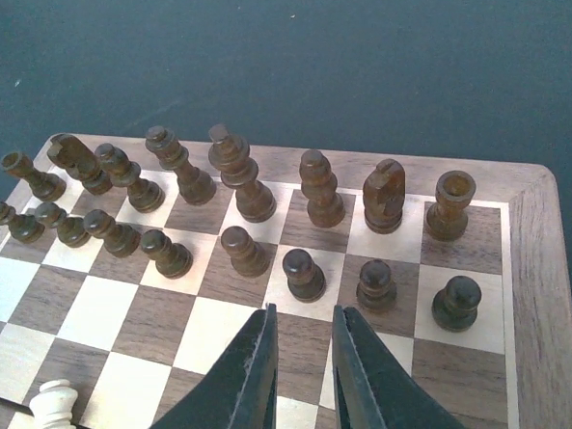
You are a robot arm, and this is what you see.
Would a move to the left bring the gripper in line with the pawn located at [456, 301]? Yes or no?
no
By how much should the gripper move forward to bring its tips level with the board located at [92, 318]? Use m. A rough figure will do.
roughly 0.06 metres
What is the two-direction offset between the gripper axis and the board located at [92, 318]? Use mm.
left by 95 millimetres, down by 52 millimetres
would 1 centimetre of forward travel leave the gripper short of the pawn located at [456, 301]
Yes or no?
yes
